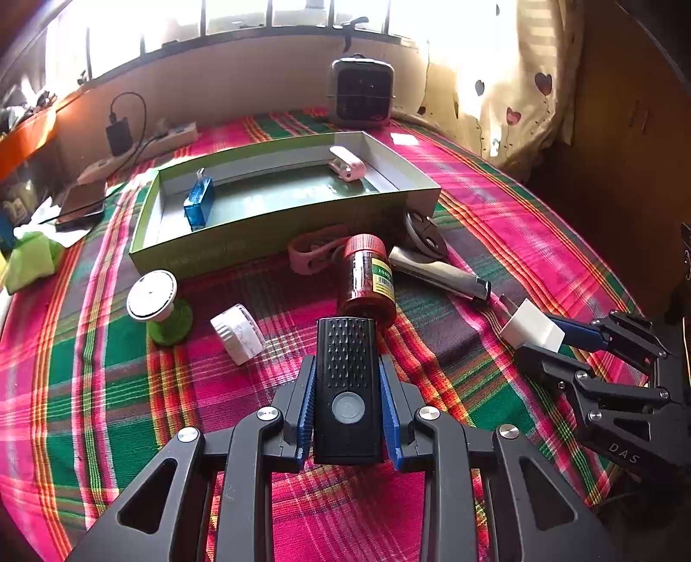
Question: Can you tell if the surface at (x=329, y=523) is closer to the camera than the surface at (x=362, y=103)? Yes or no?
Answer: Yes

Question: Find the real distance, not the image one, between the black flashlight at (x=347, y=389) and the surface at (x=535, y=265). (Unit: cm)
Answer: 21.8 cm

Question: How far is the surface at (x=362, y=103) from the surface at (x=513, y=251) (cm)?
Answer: 35.3 cm

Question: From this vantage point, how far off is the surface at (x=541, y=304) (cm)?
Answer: 17.6 cm

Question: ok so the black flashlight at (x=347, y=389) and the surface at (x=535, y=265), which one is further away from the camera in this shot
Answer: The surface at (x=535, y=265)

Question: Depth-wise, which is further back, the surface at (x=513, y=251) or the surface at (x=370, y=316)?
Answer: The surface at (x=513, y=251)

